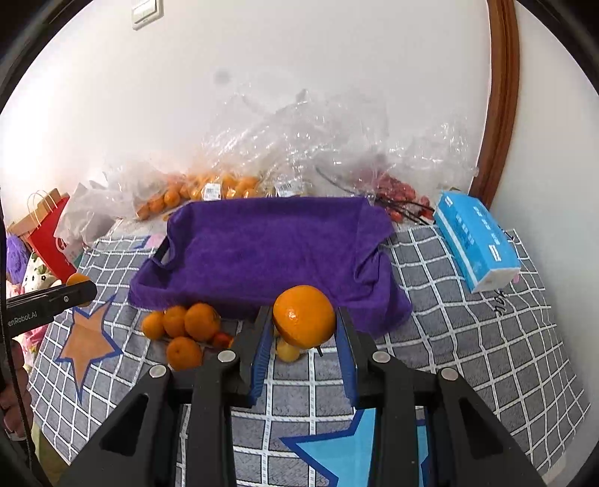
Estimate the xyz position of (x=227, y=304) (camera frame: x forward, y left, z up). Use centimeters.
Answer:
(24.5, 8.6, -5.5)

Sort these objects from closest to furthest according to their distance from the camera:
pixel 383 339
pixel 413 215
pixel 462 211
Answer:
pixel 383 339 → pixel 462 211 → pixel 413 215

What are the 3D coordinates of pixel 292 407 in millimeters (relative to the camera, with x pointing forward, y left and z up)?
(189, 11, -147)

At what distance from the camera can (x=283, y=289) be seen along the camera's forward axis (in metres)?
0.288

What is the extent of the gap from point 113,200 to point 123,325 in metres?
0.250

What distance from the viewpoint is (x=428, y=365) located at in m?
0.196

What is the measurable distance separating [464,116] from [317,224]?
1.454 ft

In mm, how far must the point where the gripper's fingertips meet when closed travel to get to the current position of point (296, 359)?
121

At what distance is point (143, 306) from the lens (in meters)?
0.271

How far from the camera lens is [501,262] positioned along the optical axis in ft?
0.713

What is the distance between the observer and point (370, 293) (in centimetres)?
26.5

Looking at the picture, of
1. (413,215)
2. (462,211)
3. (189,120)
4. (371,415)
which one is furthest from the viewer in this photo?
(189,120)

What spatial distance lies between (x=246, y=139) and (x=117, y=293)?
1.220 ft

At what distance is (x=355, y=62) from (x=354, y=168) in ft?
0.797

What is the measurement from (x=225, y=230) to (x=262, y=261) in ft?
0.343

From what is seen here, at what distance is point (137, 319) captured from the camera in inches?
10.28

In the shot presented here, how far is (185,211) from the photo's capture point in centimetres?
37.9

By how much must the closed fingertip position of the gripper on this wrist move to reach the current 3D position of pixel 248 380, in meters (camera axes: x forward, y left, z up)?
(-0.061, 0.020, -0.006)

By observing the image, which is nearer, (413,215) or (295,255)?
(295,255)

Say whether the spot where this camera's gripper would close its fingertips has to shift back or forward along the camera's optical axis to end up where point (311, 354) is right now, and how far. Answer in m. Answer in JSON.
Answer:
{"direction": "forward", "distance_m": 0.100}

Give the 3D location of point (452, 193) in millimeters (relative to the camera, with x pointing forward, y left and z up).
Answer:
(303, -236, 98)

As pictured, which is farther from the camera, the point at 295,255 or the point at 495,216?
the point at 495,216

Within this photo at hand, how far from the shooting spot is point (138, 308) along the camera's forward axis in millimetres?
273

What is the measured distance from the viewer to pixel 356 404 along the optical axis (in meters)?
0.066

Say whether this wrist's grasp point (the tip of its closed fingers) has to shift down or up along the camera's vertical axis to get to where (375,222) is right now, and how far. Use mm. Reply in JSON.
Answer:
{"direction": "up", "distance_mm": 84}

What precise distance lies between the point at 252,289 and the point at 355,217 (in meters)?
0.195

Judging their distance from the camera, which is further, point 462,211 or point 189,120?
point 189,120
